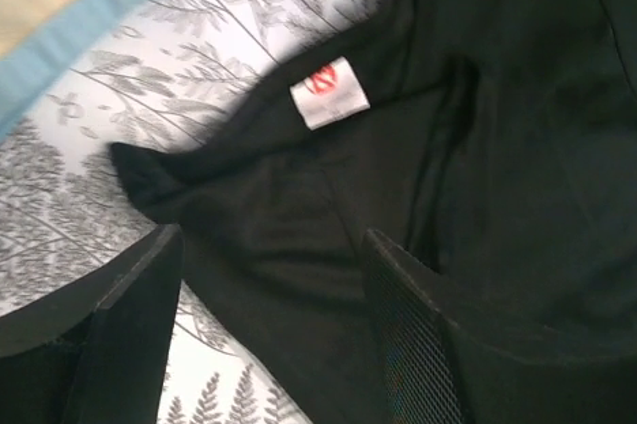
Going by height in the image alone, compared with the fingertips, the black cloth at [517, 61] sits higher.
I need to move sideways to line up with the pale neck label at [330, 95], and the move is 0.029 m to the right.
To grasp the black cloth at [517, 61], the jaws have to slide right.
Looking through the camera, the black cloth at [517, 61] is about 0.321 m away.
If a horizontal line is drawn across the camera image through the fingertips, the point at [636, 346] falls below it.
